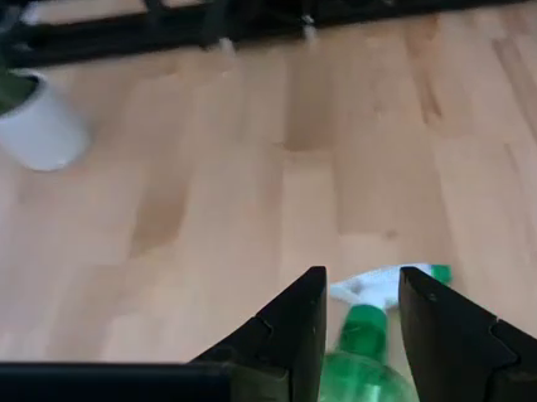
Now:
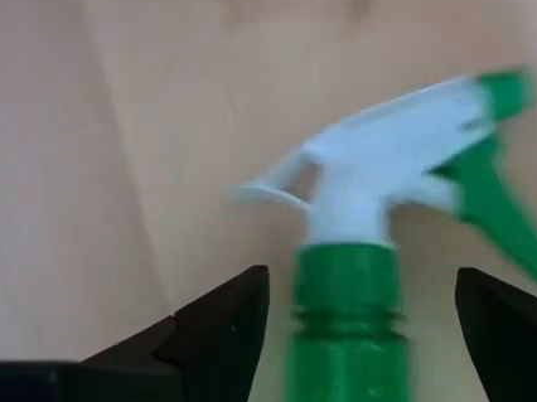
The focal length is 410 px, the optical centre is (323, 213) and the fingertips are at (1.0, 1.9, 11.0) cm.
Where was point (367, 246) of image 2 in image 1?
[374, 309]
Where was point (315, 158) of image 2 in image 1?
[360, 280]
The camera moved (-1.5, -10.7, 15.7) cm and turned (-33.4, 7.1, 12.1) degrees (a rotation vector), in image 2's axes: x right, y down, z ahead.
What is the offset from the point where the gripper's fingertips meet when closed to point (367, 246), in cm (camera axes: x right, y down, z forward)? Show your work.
In image 1: (374, 309)
Lens distortion: small
Corrected for the turn = (374, 309) rotated by (33.4, -7.1, -12.1) degrees = (316, 56)
Shift in y = 56 - 246 = -190 px
Pixels from centre = 56 - 213 = -157 px
Depth = (focal length * move down - pixels from centre * move ahead) / shift = (410 * (-10.7) - (-157) * 15.7) / (-190) = (-4387 - (-2464.9)) / (-190) = -1922.1 / (-190) = 10.1 cm
Right of the camera = (x - centre x) * depth / focal length = (367 - 323) * 10.1 / 410 = 1.1 cm
Down from the camera = (y - centre y) * depth / focal length = (246 - 213) * 10.1 / 410 = 0.8 cm
Offset = (right, down, depth) - fingertips = (1.1, 0.8, 10.1) - (1.0, 1.9, 11.0) = (0.1, -1.1, -0.9) cm
If I closed now, would that point be between the fingertips? maybe
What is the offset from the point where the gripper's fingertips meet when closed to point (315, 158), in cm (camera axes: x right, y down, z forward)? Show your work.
In image 1: (360, 280)
Lens distortion: small
Corrected for the turn = (360, 280) rotated by (33.4, -7.1, -12.1) degrees = (296, 27)
Shift in y = 27 - 158 = -131 px
Pixels from centre = 27 - 213 = -186 px
Depth = (focal length * move down - pixels from centre * move ahead) / shift = (410 * (-10.7) - (-186) * 15.7) / (-131) = (-4387 - (-2920.2)) / (-131) = -1466.8 / (-131) = 11.2 cm
Right of the camera = (x - centre x) * depth / focal length = (315 - 323) * 11.2 / 410 = -0.2 cm
Down from the camera = (y - centre y) * depth / focal length = (158 - 213) * 11.2 / 410 = -1.5 cm
Offset = (right, down, depth) - fingertips = (-0.2, -1.5, 11.2) - (1.0, 1.9, 11.0) = (-1.2, -3.4, 0.2) cm
If I closed now, would that point be between the fingertips? no
